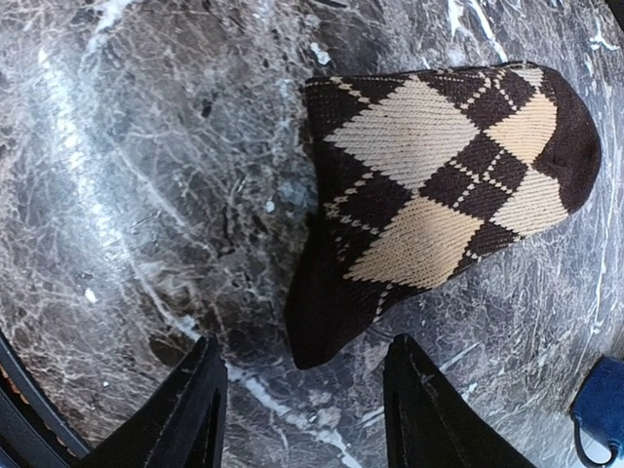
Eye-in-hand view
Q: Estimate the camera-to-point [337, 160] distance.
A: 91 mm
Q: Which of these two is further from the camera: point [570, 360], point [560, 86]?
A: point [570, 360]
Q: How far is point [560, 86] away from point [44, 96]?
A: 197 mm
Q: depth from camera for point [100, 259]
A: 89 mm
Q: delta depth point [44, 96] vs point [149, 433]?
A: 29 mm
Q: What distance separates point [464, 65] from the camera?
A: 112 mm
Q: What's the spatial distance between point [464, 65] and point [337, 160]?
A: 76 mm
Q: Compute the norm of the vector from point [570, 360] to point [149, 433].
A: 303 mm
